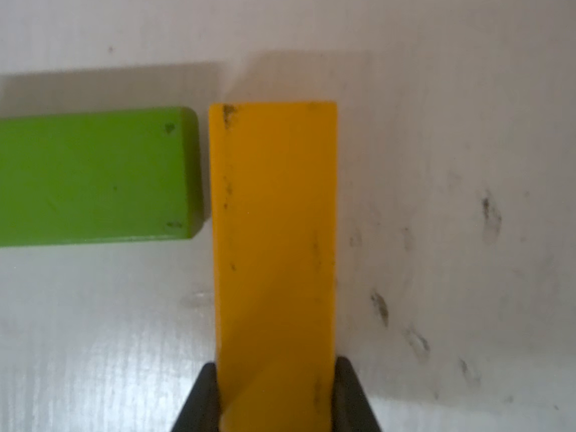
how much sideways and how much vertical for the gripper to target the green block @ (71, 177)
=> Needs 4.4 cm to the left and 5.7 cm up to point at the green block @ (71, 177).
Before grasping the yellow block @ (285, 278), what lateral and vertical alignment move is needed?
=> Translate 0.5 cm to the right and 3.8 cm up.
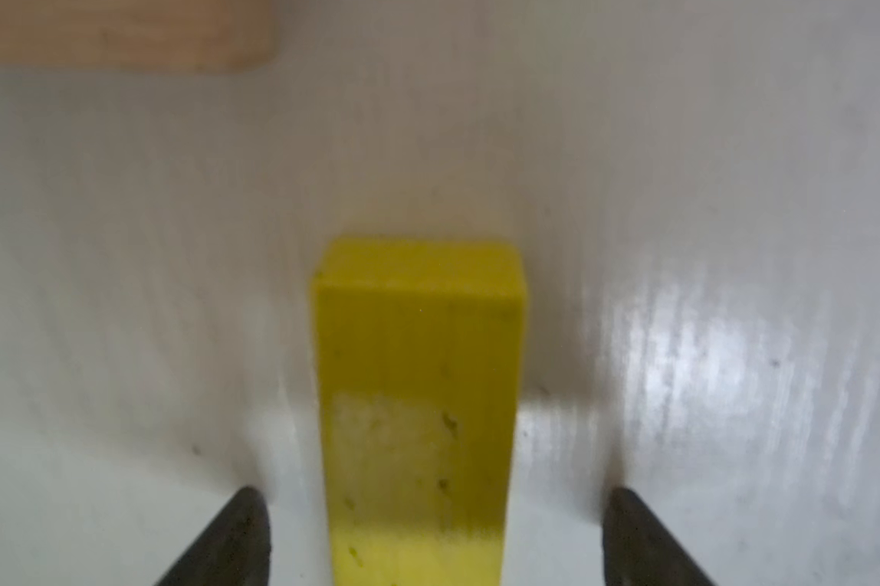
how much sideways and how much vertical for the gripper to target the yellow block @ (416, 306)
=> Needs 0.2 cm to the left and 5.1 cm up to point at the yellow block @ (416, 306).
